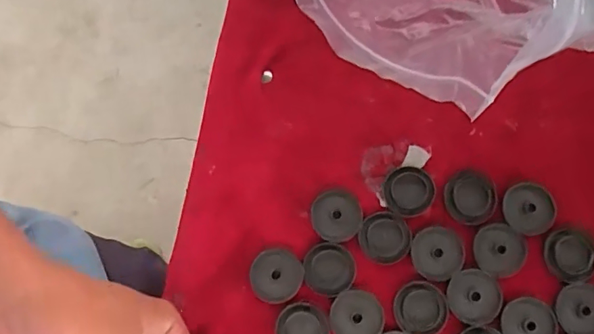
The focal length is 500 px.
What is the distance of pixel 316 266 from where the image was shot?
0.315 metres

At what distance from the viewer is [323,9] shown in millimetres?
314

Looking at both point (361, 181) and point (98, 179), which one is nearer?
point (361, 181)

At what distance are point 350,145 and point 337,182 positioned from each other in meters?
0.027

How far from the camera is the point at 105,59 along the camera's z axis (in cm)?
120.3

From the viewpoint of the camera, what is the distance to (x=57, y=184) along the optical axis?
1.080 m

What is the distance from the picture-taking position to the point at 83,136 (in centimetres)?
110.5

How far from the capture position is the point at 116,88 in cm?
114.3

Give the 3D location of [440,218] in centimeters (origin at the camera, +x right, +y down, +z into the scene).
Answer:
(9.2, 3.3, 32.0)

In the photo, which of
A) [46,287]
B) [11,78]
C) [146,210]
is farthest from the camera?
[11,78]

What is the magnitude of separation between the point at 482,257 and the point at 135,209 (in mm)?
886

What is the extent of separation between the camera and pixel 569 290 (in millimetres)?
308

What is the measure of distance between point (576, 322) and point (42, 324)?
0.302 meters

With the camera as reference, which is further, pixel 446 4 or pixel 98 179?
pixel 98 179

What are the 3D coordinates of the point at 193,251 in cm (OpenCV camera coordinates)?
(-6.6, 5.4, 31.9)

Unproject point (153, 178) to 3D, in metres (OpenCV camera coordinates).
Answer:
(-0.309, 0.025, 1.068)

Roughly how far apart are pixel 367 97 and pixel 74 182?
0.916 meters

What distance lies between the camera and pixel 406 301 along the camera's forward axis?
30.8 cm

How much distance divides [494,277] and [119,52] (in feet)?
3.563

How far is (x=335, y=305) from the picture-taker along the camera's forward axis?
0.308 metres

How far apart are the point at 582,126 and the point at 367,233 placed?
6.53 inches

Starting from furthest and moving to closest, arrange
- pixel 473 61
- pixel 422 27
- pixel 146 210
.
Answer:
pixel 146 210, pixel 422 27, pixel 473 61

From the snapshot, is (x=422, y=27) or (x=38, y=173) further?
(x=38, y=173)
